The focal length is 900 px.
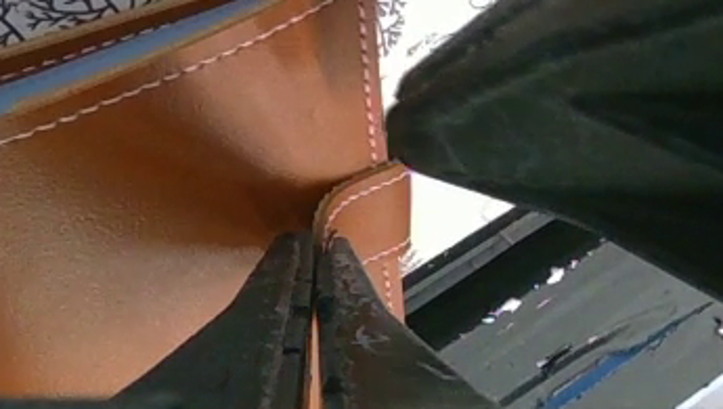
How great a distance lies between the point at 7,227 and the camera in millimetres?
126

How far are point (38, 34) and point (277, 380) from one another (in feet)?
0.231

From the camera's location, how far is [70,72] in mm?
126

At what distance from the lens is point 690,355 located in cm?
32.0

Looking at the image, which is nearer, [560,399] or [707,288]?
[707,288]

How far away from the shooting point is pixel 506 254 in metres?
0.232

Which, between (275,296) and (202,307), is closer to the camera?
(275,296)

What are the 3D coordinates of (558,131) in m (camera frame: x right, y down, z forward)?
(0.023, -0.009, 0.107)

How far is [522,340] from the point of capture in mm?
258

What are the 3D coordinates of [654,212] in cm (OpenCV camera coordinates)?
(3.6, 0.1, 11.3)

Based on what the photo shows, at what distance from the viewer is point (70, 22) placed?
0.130m

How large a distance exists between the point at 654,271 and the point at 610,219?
0.548 feet

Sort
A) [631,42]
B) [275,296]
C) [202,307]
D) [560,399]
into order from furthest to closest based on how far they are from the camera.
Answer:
[560,399] → [202,307] → [275,296] → [631,42]

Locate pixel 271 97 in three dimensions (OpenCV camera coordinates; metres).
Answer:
(-0.014, -0.017, 0.138)

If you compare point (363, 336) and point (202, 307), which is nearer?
point (363, 336)

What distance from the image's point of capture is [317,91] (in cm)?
14.3

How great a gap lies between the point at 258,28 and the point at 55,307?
5.3 centimetres

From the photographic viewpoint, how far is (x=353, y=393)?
0.083m

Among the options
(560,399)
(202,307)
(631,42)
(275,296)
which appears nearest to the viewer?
(631,42)

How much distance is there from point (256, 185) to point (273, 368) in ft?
0.192

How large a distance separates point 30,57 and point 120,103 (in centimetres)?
1.5

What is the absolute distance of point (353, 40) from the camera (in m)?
0.143
